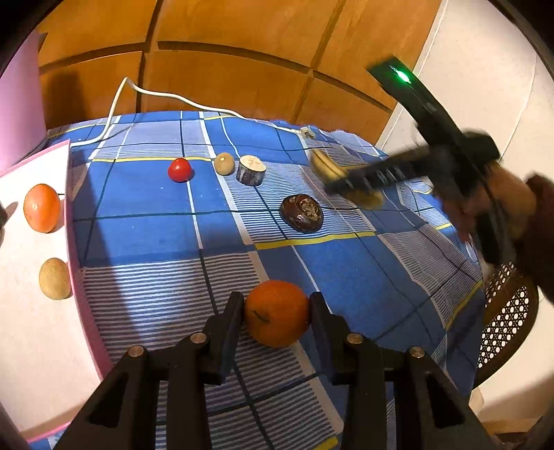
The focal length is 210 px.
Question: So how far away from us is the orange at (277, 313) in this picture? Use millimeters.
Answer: 103 millimeters

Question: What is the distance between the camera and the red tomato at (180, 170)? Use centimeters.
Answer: 19.7 centimeters

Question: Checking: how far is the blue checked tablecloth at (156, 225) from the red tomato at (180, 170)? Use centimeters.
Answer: 7.3 centimeters

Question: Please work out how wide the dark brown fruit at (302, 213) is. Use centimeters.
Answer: 4.7 centimeters

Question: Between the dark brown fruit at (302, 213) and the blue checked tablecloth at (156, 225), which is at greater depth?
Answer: The dark brown fruit

